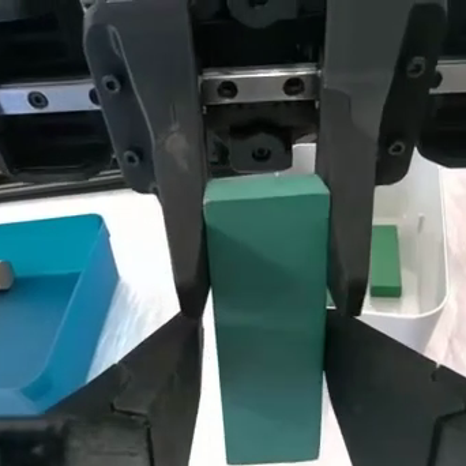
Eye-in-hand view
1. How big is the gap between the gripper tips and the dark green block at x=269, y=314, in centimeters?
~1.1 cm
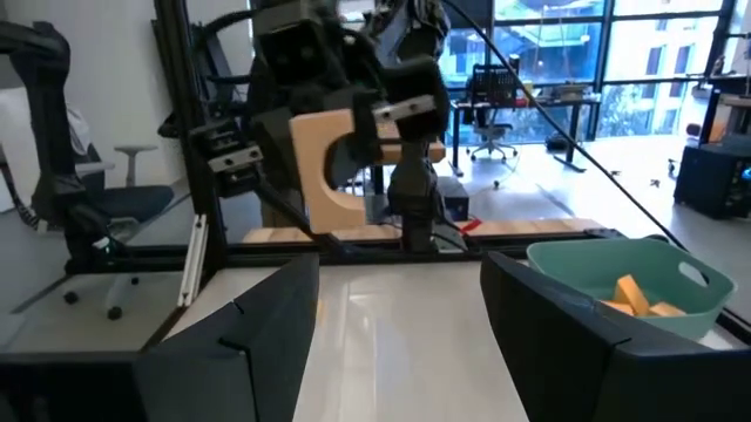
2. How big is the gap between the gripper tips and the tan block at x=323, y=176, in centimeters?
~11.3 cm
